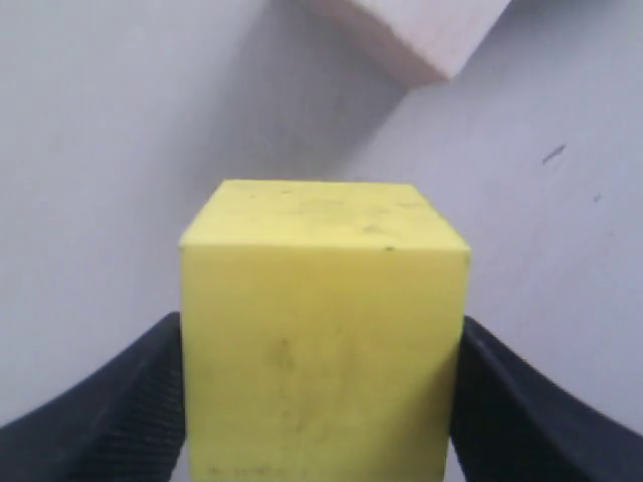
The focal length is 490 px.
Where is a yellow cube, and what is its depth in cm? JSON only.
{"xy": [325, 288], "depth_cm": 10.0}
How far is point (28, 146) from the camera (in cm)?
25.0
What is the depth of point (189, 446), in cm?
10.5
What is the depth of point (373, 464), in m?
0.110
